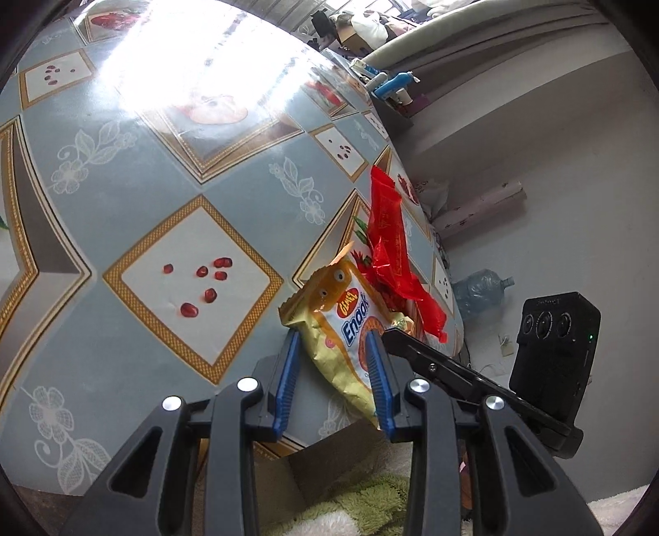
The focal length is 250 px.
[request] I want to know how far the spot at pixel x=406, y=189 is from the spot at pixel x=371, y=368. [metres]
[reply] Around 0.303 m.
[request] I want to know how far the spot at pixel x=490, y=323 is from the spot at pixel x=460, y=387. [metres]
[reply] Around 1.776 m.
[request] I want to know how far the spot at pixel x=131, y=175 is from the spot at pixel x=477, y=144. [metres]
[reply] Around 1.667 m.
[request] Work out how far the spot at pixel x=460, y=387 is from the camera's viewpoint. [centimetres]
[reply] Estimated at 10.5 cm.
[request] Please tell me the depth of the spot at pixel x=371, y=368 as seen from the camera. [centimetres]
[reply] Somewhere near 10.0 cm.
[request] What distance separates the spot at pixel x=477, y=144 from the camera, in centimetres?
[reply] 119.4 cm, roughly.
